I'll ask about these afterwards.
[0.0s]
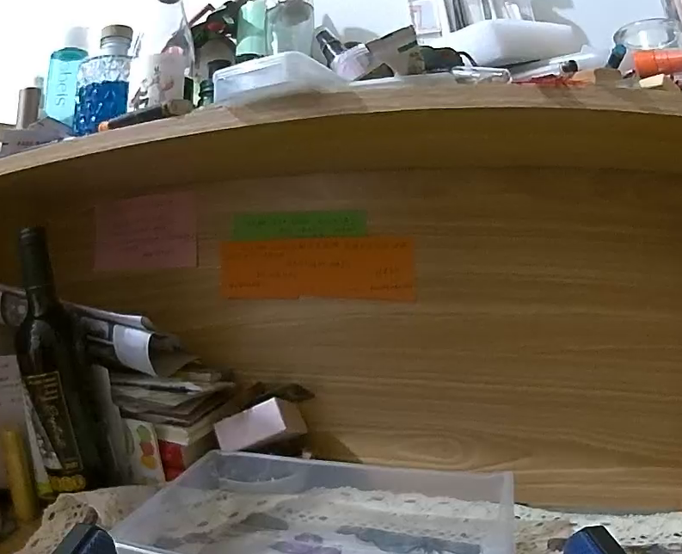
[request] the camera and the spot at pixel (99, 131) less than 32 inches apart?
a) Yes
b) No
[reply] a)
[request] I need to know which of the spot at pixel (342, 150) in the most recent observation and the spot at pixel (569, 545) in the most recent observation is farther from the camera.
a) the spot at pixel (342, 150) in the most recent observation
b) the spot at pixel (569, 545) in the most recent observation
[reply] a)
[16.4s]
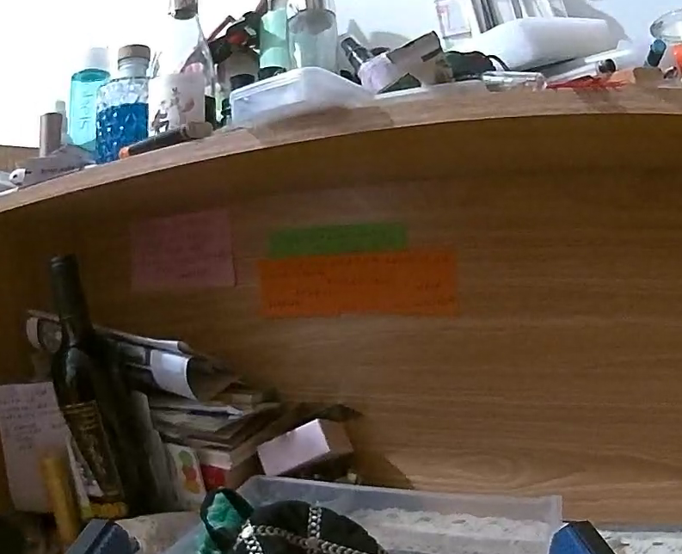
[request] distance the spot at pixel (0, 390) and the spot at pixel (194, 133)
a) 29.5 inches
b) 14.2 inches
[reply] b)
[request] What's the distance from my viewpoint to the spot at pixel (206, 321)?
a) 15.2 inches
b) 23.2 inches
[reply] b)
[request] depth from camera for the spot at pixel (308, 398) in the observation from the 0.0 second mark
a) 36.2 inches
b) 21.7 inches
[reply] b)
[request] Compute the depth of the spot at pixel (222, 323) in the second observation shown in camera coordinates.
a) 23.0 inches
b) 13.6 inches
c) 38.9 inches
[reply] a)
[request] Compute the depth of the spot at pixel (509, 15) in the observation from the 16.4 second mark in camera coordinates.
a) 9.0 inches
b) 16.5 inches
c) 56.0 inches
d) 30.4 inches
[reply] b)
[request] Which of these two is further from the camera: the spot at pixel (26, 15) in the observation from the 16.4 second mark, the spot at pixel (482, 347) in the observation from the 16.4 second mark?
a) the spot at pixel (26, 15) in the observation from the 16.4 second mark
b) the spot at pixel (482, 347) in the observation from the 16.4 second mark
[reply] a)
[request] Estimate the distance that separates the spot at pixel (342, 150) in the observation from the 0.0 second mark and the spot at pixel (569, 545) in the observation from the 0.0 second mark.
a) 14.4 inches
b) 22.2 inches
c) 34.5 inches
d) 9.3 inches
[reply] a)
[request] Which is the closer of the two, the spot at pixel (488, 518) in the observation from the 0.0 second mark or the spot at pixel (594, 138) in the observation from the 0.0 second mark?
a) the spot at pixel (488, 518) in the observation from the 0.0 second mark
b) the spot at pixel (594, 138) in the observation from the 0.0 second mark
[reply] b)
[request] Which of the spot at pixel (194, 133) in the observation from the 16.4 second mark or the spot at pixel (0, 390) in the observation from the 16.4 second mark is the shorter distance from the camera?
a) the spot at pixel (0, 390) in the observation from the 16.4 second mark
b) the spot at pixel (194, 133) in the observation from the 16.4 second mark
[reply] b)
